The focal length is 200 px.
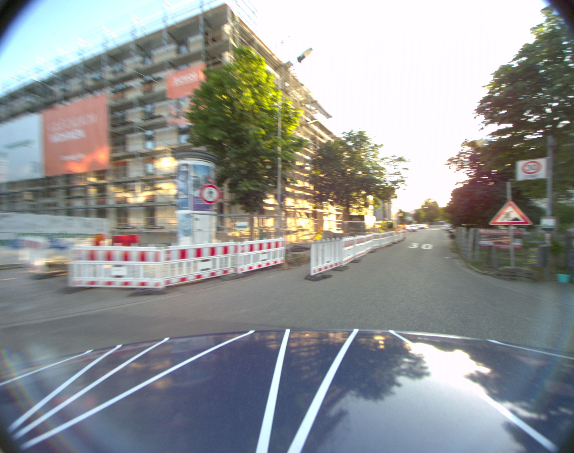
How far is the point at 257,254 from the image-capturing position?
677 centimetres

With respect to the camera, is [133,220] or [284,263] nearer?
[284,263]

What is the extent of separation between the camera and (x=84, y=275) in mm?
6470

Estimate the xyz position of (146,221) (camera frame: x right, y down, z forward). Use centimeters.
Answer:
(-1166, -56, 1660)

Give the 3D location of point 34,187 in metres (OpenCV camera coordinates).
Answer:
(-25.98, -4.23, 20.66)

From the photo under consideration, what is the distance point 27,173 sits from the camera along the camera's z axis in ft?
64.8

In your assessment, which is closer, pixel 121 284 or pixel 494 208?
pixel 121 284

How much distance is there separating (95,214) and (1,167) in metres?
13.7

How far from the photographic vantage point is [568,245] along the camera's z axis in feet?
18.4

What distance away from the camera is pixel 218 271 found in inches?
297

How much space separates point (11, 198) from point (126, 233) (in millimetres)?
19230

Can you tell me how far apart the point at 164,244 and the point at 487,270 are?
17679mm

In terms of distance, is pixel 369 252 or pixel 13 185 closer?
pixel 369 252

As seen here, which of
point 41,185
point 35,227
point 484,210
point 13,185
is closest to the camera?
point 35,227

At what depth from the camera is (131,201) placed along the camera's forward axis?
1706 centimetres

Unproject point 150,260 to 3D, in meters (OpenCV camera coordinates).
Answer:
(-3.16, 0.74, 4.63)

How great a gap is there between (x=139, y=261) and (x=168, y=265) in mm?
585

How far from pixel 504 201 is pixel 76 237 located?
2076cm

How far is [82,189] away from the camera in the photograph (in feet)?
62.4

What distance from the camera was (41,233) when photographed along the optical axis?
291 inches

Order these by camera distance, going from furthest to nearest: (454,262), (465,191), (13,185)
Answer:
(13,185), (465,191), (454,262)

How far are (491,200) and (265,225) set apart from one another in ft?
48.2

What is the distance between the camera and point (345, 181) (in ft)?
58.8
